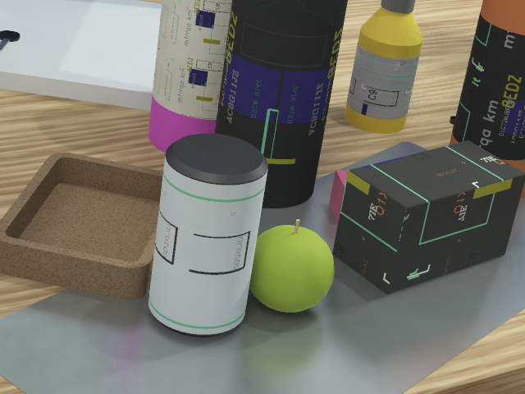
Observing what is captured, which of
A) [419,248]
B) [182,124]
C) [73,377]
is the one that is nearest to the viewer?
[73,377]

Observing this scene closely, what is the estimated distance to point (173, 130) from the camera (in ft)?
3.401

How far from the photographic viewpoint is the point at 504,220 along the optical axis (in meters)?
0.950

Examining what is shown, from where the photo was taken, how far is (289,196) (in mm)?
988

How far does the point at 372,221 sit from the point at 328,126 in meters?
0.265

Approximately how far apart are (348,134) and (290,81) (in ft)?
0.690

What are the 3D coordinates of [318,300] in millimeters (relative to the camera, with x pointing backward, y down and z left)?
(-844, 70, -38)

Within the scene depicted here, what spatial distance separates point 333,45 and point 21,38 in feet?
1.229

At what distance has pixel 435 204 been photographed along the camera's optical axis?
0.883m

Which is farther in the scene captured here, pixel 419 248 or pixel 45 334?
pixel 419 248

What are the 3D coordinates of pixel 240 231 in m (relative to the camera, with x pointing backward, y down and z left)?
(-0.782, 0.022, 0.014)

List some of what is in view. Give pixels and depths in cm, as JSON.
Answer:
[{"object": "key", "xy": [7, 38], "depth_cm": 117.2}, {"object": "box", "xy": [426, 214], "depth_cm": 88.2}]

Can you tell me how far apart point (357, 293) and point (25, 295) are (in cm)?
23.7

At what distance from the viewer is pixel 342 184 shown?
97.4 cm

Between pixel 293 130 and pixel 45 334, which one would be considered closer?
pixel 45 334

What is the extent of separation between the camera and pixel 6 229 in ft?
2.805

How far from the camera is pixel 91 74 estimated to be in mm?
1132

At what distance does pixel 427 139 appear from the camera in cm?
115.0
